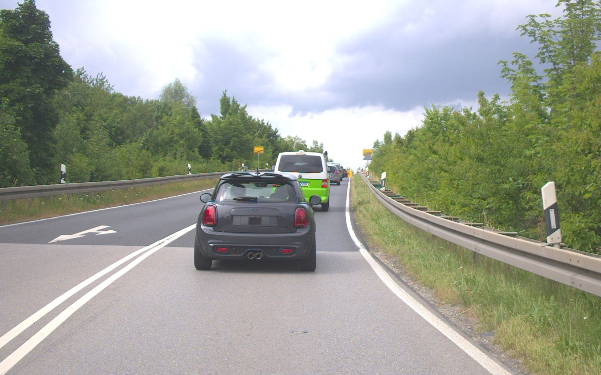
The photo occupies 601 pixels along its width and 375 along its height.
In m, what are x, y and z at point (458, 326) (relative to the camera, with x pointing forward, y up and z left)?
(10.25, -1.36, -1.53)

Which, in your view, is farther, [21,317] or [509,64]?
[509,64]

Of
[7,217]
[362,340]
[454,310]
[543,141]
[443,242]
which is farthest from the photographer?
[7,217]

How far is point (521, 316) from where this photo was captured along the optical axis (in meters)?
9.82

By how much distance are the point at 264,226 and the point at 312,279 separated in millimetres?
968

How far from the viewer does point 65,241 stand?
786 inches

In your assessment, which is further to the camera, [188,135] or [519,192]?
[188,135]

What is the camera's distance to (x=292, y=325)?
10.1m

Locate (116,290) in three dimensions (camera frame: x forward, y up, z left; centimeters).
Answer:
(1287, -127, 219)

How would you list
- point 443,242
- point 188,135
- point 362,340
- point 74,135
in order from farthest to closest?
point 188,135 > point 74,135 > point 443,242 > point 362,340

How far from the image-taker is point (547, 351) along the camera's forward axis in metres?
8.00

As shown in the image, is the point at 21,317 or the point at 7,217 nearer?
the point at 21,317

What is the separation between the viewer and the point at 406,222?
24.8m

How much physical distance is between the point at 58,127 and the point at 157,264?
70.1 ft

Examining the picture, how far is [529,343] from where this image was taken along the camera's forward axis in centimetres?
859

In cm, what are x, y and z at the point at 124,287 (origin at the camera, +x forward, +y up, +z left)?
(1320, -126, 214)

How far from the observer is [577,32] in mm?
18800

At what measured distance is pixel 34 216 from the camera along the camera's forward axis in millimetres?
26416

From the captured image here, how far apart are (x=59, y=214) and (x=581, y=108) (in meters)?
15.6

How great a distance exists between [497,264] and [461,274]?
64 centimetres

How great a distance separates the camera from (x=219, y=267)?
15.1 m

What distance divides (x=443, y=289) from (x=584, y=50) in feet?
24.4

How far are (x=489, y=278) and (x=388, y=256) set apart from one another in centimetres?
552
